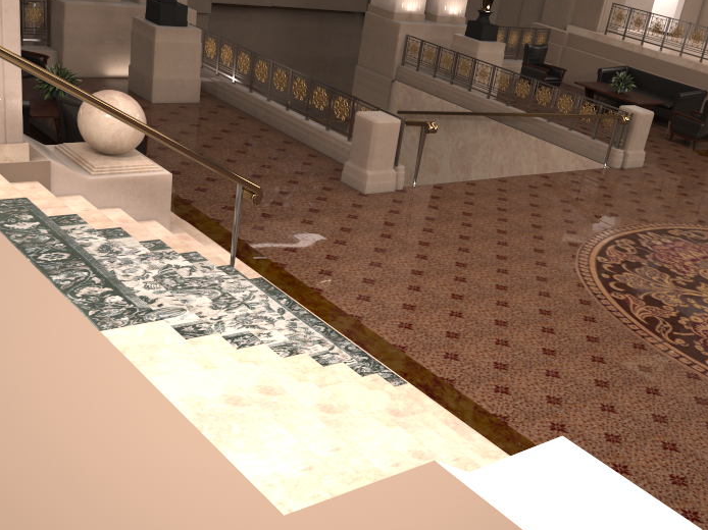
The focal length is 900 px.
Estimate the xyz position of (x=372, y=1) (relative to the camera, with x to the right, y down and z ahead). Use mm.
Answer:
(356, -4704, 16657)

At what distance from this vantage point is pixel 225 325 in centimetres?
516

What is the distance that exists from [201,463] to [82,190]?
12.4 feet

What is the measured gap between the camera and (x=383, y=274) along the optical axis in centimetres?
803

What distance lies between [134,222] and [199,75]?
6241 millimetres

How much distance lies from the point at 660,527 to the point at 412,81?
13072 mm

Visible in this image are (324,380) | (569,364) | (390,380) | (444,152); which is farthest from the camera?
(444,152)

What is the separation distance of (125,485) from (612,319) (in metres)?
5.55

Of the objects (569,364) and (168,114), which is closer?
(569,364)

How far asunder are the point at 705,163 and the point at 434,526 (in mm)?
12374

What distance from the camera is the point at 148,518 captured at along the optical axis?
3.14m

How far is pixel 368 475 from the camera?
12.4ft

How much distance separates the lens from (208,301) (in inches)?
214

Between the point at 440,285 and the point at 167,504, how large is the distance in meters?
5.01

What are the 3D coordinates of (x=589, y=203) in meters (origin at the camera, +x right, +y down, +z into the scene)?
(2.92, -0.76, 11.11)

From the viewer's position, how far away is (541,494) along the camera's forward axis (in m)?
3.85

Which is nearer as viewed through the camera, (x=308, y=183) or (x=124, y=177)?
(x=124, y=177)

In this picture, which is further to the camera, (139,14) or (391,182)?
(139,14)

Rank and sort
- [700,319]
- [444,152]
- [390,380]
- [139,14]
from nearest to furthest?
[390,380]
[700,319]
[139,14]
[444,152]

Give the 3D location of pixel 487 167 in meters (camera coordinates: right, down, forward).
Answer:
(2.19, -1.59, 14.87)

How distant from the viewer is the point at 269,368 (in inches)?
188

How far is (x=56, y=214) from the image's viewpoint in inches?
236

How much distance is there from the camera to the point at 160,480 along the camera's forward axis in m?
3.35
